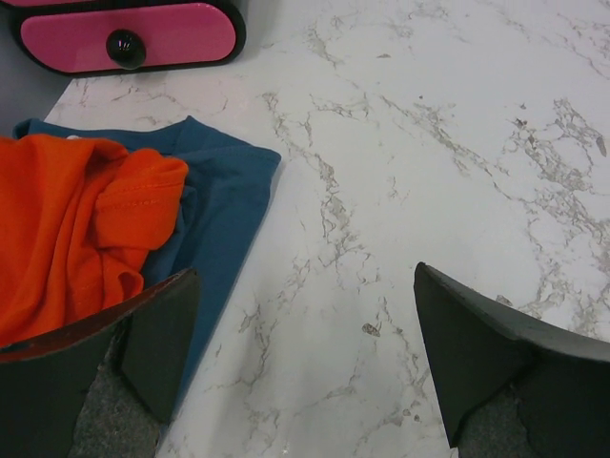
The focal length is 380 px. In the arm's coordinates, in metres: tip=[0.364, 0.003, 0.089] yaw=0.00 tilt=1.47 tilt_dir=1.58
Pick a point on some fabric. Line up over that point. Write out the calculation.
Fabric: at (88, 205)
Spot straight below the gripper: (315, 337)
Error right in the picture ≈ -0.122 m
Error up in the picture ≈ 0.057 m
Picture right, in the arm's axes = (cos(yaw), sin(yaw)) = (cos(0.00), sin(0.00)) = (1.000, 0.000)
Picture up, in the arm's axes = (-sin(yaw), cos(yaw)) = (0.000, 1.000)
Move = error right × picture right + error up × picture up = -0.122 × (1.000, 0.000) + 0.057 × (0.000, 1.000) = (-0.122, 0.057) m
Goal = tip + move = (0.364, 0.003) + (-0.122, 0.057) = (0.242, 0.060) m
Length of the move = √((-0.122)² + 0.057²) = 0.135 m
Lined up already (within 0.02 m)? 0.135 ≥ 0.02, so no
